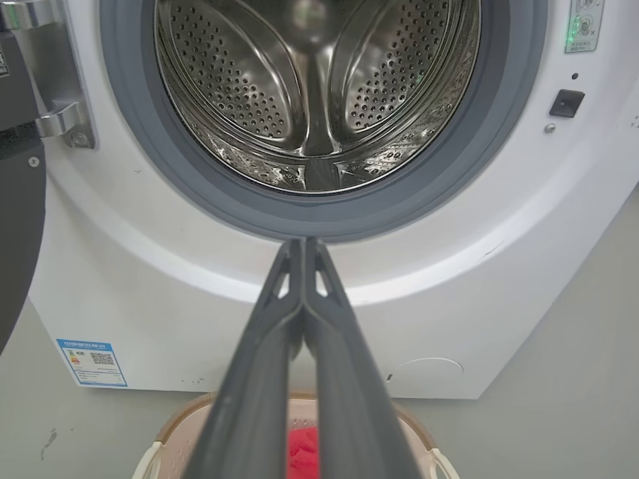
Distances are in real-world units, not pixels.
distance from point [501, 28] to point [393, 173]: 0.183 meters
depth to point [115, 144]: 0.315 meters
camera-to-point [149, 33] distance: 0.281 meters
